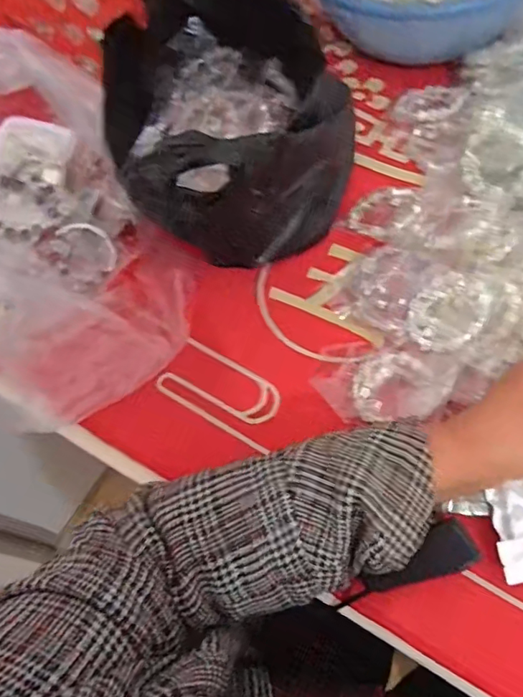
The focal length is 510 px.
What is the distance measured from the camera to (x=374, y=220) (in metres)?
0.450

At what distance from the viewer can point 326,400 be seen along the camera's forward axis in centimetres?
39.1

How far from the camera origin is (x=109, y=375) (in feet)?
1.247

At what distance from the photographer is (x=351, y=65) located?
559mm

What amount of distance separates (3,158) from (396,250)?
348 millimetres

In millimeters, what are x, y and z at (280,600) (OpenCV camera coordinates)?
(12, 150, 287)

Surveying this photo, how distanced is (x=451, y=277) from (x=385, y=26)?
11.47 inches

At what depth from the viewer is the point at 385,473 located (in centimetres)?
27.0

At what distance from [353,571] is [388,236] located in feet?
0.887

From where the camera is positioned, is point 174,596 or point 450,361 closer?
point 174,596

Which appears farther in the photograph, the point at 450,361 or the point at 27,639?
the point at 450,361

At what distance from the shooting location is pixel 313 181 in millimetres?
417

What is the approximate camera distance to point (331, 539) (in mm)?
268

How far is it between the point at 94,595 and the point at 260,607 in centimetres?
9.4

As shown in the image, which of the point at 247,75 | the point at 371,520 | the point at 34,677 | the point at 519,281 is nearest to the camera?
the point at 34,677

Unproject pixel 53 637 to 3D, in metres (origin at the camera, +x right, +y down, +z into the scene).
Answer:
(-0.092, 0.130, 0.226)

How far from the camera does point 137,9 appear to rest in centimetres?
41.7

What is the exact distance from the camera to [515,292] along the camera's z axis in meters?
0.353

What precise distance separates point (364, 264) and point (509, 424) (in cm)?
19.6

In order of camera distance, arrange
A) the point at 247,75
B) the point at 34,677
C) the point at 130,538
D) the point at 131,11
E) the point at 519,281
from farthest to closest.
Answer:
the point at 247,75 → the point at 131,11 → the point at 519,281 → the point at 130,538 → the point at 34,677

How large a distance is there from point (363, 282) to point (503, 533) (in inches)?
8.58

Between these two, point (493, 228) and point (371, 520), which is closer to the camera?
point (371, 520)

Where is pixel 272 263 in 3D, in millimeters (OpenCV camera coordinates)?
(11, -70, 447)
